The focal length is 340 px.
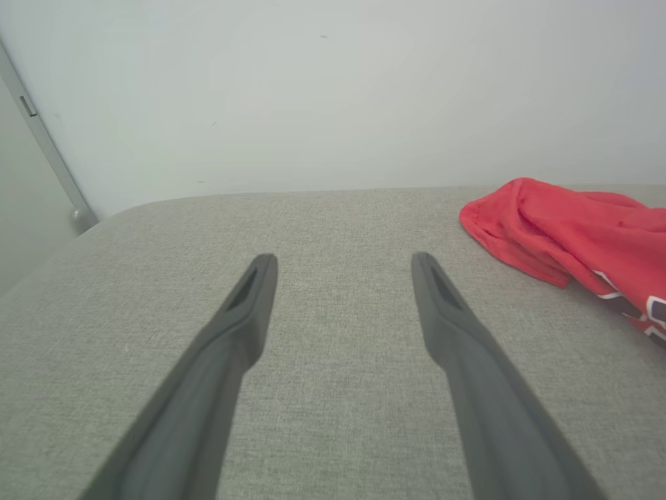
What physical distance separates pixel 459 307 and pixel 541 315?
6.82 inches

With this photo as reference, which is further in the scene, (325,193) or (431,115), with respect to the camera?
(431,115)

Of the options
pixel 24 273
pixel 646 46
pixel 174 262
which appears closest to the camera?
pixel 174 262

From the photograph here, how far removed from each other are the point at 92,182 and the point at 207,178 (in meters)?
0.259

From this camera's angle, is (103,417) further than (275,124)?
No

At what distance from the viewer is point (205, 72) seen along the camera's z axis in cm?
55.6

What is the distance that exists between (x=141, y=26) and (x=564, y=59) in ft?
2.139

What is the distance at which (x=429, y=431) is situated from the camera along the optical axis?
17.0cm

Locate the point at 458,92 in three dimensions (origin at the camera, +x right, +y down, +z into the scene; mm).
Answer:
(198, -250, 512)

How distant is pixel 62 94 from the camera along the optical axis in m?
0.616

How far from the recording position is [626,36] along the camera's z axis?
0.428 m

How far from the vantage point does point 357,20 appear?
47.7 centimetres

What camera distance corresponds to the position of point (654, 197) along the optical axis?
330 millimetres

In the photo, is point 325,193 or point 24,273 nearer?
point 325,193

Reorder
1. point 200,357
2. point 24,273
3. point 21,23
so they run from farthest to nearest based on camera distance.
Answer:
point 24,273
point 21,23
point 200,357

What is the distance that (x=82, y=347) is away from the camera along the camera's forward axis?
0.250 m

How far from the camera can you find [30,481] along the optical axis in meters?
0.178

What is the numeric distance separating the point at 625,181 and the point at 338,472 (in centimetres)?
68.5

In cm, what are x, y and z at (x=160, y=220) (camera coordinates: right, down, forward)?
(-20.3, -3.6, 41.1)

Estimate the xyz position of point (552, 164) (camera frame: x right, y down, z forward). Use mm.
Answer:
(381, -149, 553)

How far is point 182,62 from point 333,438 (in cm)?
60.3

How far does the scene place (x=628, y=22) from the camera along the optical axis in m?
0.418

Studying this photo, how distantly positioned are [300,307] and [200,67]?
494 mm
